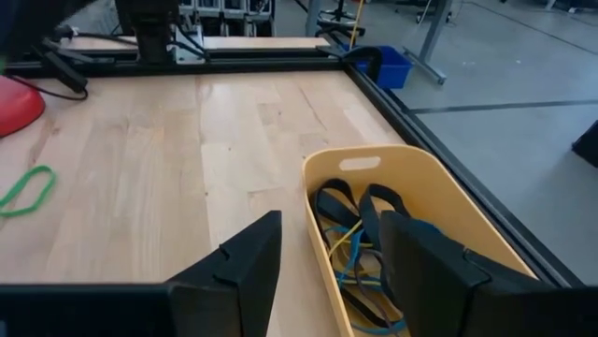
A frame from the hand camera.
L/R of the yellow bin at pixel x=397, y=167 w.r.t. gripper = Right.
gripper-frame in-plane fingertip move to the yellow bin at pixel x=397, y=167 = Right: 9.4 cm, then down: 5.6 cm.
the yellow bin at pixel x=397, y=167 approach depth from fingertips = 21.4 cm.
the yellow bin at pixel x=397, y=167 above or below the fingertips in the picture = Above.
